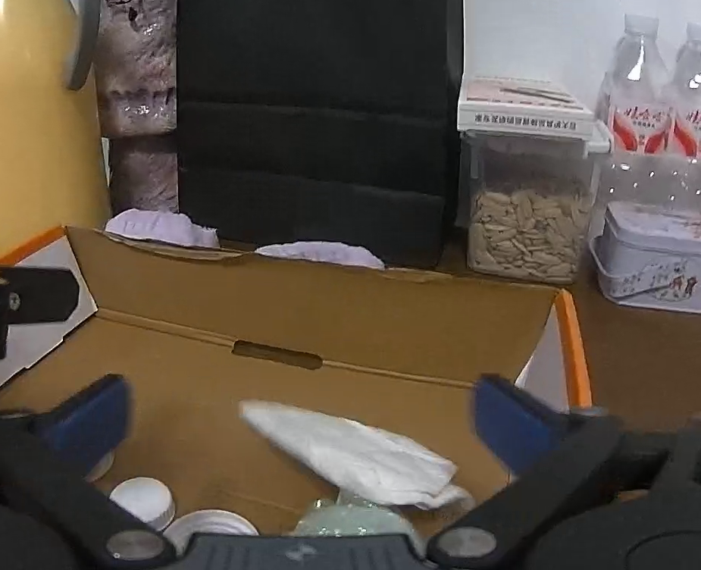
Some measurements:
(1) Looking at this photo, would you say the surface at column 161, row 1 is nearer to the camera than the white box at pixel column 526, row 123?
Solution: No
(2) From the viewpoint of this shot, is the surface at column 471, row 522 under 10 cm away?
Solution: Yes
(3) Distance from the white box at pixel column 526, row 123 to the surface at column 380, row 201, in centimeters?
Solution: I'd say 14.4 cm.
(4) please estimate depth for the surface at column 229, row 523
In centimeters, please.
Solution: 21.4 cm or so.
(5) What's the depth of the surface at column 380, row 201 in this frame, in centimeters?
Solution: Roughly 46.5 cm from the viewpoint.
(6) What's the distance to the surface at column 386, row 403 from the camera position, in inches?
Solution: 12.3 in from the camera.
